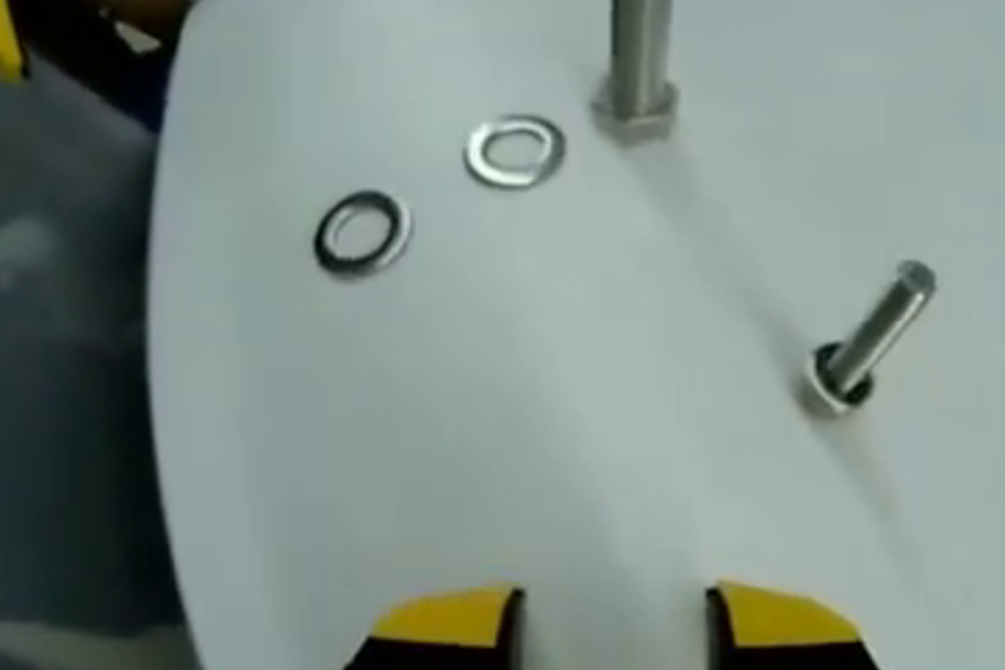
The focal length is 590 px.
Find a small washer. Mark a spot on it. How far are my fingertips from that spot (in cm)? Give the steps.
Where the fingertips would meet: at (608, 602), depth ≈ 12.5 cm
Small washer: at (552, 148), depth ≈ 20.5 cm
Forward = object depth - fingertip depth = 20.5 - 12.5 = 8.0 cm
Right of the fingertips ≈ -1.8 cm
Down from the fingertips ≈ -12.9 cm
Total distance = sqrt(forward^2 + right^2 + down^2) = sqrt(8.0^2 + (-1.8)^2 + (-12.9)^2) = 15.3 cm
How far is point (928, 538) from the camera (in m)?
0.137
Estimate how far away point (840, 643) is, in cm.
7.7
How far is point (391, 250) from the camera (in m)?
0.184
